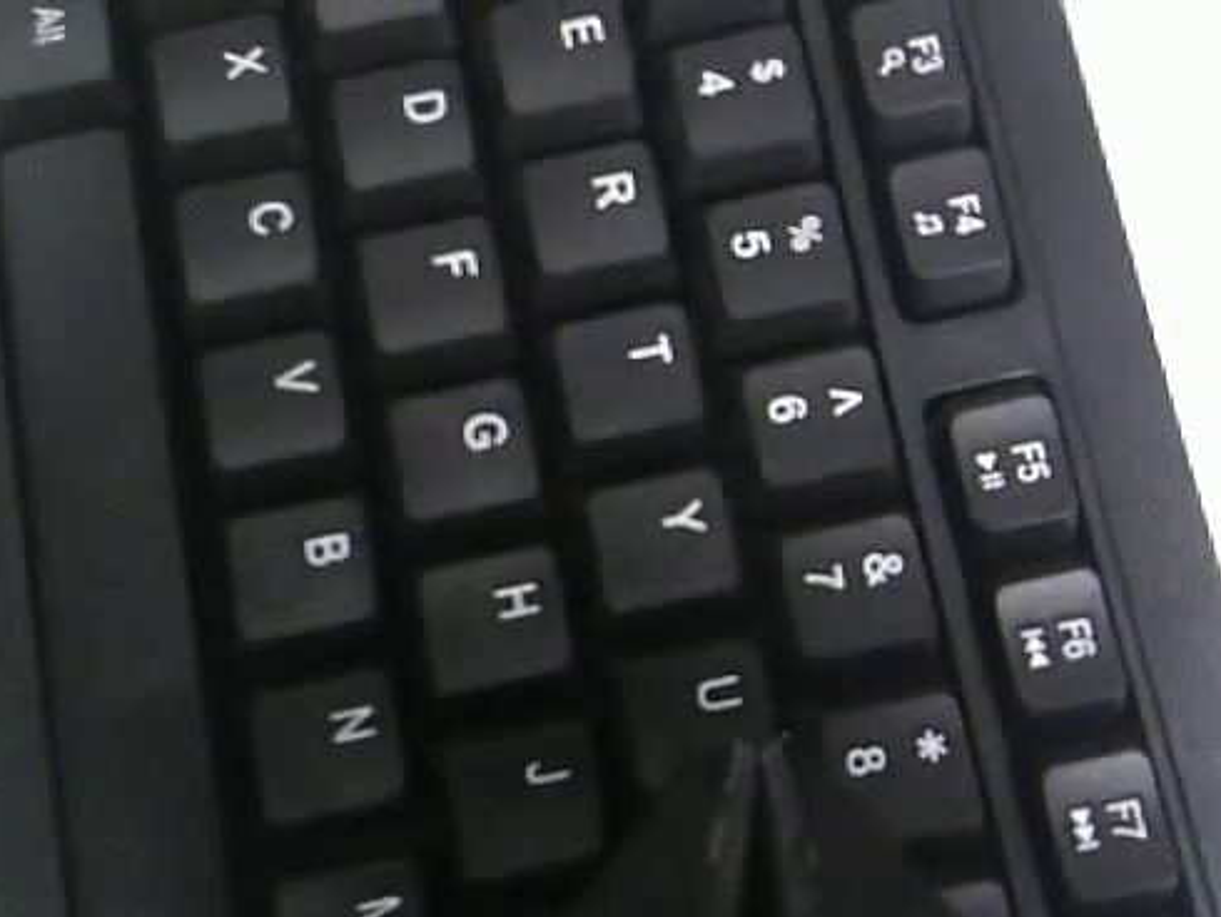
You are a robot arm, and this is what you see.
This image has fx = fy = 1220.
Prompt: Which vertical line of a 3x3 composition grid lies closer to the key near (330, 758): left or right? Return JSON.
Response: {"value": "left"}

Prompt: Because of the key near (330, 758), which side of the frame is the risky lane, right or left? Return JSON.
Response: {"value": "left"}

